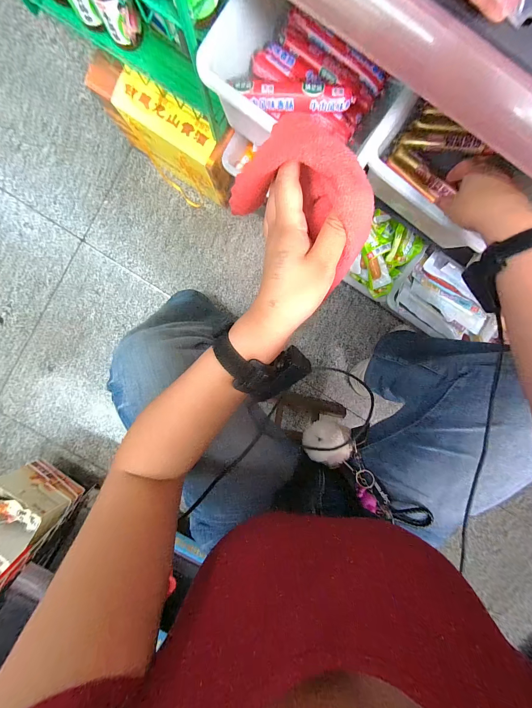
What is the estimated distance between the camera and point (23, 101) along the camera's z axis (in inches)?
29.31

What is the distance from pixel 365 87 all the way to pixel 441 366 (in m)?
0.47

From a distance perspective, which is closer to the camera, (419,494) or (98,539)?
(98,539)

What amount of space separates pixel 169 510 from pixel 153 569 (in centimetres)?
4.8

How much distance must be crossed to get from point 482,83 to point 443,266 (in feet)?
1.25

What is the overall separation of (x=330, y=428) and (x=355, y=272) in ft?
1.16

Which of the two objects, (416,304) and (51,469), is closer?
(416,304)

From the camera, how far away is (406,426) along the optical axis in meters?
0.46

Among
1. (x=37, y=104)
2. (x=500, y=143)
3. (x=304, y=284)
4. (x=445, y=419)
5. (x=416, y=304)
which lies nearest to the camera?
(x=304, y=284)

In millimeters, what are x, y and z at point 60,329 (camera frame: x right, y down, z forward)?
(-624, -75, 822)

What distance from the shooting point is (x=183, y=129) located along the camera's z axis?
555mm

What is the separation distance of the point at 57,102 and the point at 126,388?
94.2 cm

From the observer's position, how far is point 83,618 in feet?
0.65

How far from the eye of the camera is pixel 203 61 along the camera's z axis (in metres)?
0.34

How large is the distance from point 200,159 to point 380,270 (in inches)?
17.59

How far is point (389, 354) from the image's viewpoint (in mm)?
726

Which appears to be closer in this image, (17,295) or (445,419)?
(445,419)

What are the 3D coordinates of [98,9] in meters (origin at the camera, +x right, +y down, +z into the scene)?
(-0.275, -0.567, 0.445)

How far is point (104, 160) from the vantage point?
30.29 inches

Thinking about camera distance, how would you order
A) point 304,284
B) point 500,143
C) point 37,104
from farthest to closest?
point 37,104
point 500,143
point 304,284

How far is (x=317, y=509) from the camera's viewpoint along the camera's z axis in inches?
15.90

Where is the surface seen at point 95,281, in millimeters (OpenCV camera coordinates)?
(-511, -218, 810)

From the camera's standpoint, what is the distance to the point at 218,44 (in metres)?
0.35
